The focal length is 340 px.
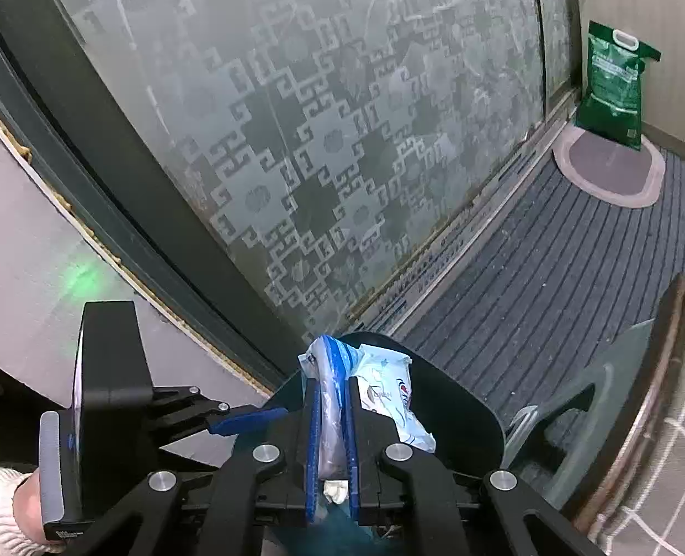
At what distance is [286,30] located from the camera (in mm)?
257

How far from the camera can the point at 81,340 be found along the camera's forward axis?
0.364 feet

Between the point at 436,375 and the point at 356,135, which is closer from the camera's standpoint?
the point at 436,375

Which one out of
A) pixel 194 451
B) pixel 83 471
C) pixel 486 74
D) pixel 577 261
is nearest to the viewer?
pixel 83 471

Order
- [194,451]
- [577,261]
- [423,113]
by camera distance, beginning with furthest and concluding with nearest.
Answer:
[577,261], [423,113], [194,451]

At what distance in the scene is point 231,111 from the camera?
0.268m

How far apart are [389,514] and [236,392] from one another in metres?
0.352

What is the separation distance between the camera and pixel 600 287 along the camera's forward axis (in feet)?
1.884

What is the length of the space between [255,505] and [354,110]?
0.388 metres

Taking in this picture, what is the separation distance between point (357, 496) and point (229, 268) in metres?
0.307

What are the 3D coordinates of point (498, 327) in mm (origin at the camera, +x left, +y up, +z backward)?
(-304, -93, -603)

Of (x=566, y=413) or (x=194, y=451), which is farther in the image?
(x=566, y=413)

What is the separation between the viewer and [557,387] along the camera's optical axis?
0.494m

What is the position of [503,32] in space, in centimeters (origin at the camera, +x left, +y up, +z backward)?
(-31.5, 48.3, -47.5)

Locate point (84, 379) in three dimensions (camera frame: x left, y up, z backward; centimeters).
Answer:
(9.2, -3.5, -9.1)

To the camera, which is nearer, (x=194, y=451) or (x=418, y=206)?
(x=194, y=451)

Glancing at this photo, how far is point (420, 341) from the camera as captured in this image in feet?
2.096

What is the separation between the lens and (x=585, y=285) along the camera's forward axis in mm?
591

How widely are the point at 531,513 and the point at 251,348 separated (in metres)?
0.381

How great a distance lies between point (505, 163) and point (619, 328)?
1.462 ft

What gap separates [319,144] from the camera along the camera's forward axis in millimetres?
352

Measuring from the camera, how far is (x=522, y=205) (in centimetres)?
77.5

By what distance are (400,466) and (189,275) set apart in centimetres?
29.3
